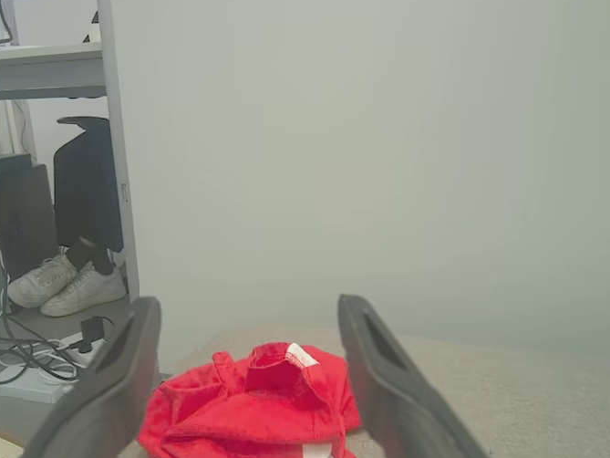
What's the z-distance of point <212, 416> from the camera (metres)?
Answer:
0.315 metres.
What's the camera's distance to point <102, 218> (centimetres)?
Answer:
151.3 centimetres.
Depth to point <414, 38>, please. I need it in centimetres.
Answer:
73.3 centimetres.
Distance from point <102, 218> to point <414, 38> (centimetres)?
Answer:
119.6 centimetres.
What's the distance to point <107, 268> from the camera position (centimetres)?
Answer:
153.2 centimetres.
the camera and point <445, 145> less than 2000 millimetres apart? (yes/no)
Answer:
Yes.
